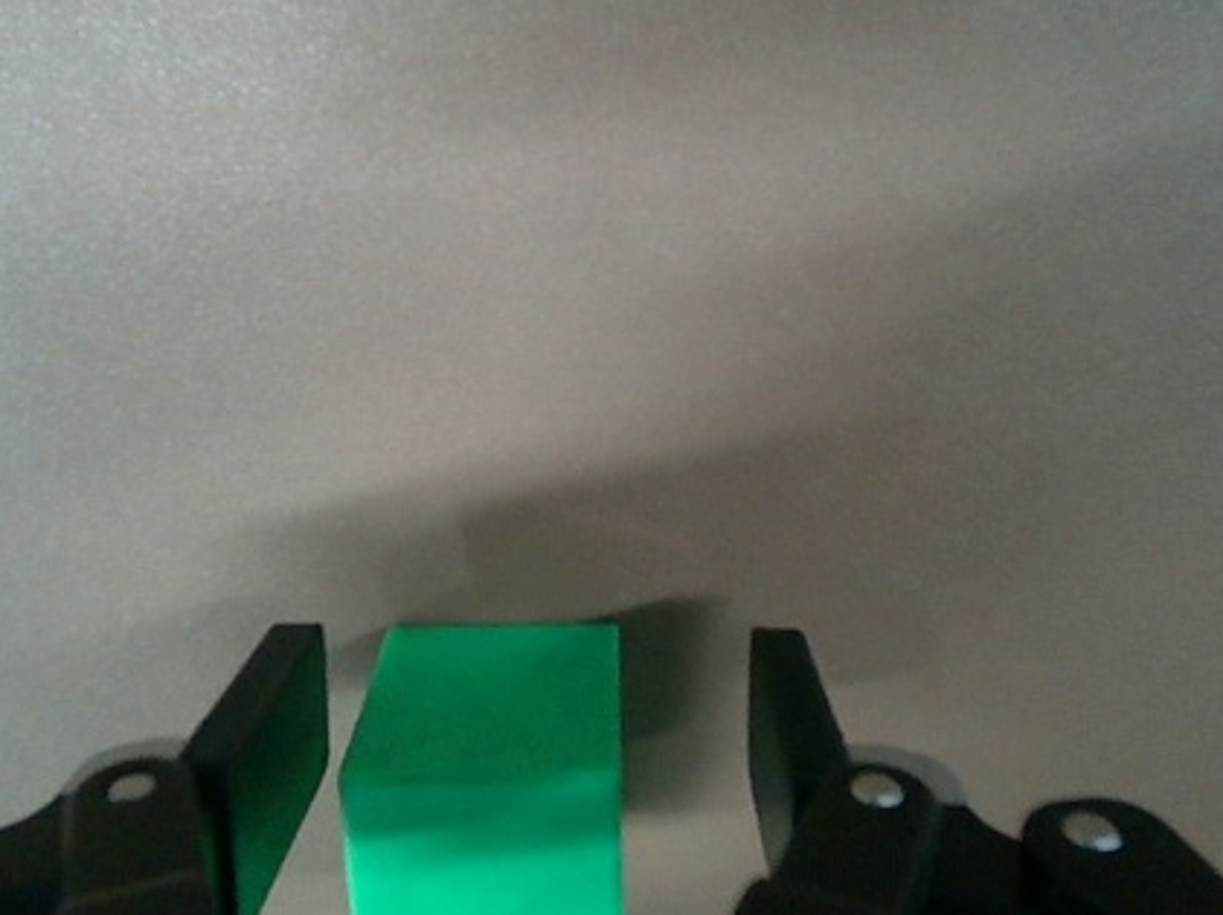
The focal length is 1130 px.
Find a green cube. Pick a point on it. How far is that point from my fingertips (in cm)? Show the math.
Where the fingertips would meet: pixel (536, 728), depth ≈ 16.4 cm
Green cube: pixel (483, 800), depth ≈ 12.9 cm
Ahead = object depth - fingertip depth = 12.9 - 16.4 = -3.5 cm
Right of the fingertips ≈ -0.4 cm
Down from the fingertips ≈ -0.5 cm
Straight-line distance = √(ahead² + right² + down²) = √((-3.5)² + (-0.4)² + (-0.5)²) = 3.6 cm
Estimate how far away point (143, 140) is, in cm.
15.2
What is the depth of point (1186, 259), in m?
0.15
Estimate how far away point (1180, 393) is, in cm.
15.7
